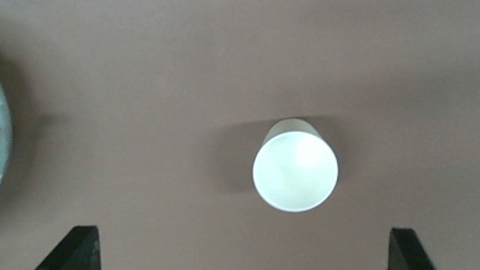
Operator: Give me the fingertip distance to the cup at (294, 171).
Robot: 11.3 inches.
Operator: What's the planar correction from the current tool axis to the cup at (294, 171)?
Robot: Right by 1.1 inches, down by 2.2 inches.
